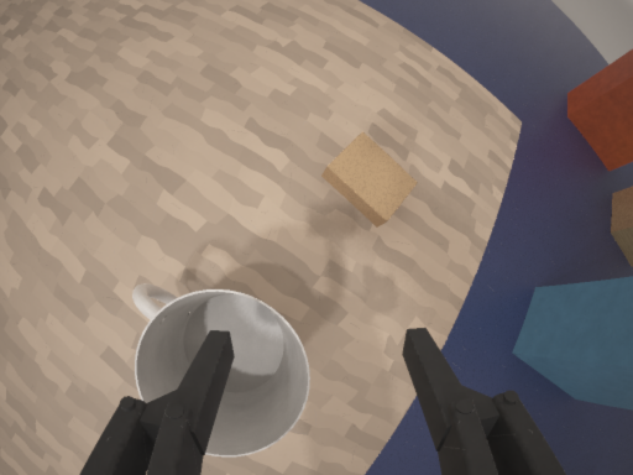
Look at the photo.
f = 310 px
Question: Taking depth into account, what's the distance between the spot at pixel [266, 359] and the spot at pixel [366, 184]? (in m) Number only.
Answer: 0.185

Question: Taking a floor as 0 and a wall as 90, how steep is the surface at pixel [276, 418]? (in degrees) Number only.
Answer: 90

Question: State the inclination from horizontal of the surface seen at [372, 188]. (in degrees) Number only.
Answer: 0

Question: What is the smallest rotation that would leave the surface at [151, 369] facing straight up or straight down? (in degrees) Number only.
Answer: 90

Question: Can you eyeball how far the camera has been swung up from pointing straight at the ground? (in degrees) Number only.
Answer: 16

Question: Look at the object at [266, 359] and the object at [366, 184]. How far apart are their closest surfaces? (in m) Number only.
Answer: 0.129

